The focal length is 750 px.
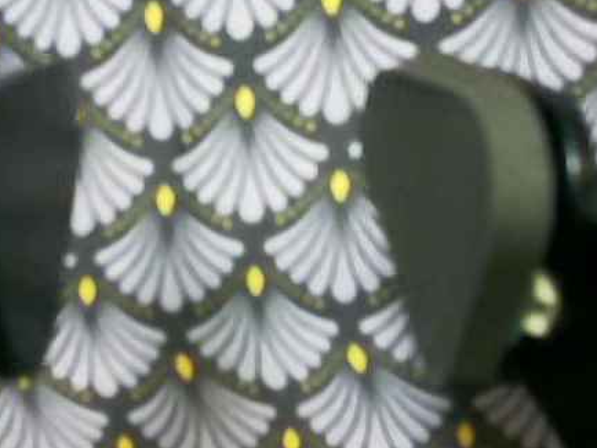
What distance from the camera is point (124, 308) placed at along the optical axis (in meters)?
0.164

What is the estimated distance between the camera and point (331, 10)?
0.148 meters

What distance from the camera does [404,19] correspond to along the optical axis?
0.148 metres

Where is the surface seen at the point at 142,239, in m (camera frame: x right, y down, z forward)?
(-0.034, 0.003, 0.159)

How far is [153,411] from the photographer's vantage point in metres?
0.169

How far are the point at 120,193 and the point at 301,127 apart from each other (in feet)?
0.134

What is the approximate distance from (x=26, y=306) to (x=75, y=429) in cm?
9.0

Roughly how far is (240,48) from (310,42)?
0.56 inches

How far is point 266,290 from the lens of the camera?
0.160m

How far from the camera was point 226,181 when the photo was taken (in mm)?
156

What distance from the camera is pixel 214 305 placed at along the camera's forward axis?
162mm

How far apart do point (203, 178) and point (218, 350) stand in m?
0.038

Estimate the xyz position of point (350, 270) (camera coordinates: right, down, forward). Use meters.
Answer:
(0.010, 0.009, 0.158)

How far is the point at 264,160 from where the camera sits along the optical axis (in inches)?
6.07

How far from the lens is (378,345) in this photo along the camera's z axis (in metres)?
0.162

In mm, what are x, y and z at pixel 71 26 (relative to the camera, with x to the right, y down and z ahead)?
(-47, -41, 150)

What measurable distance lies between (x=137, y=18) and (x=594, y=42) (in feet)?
0.299
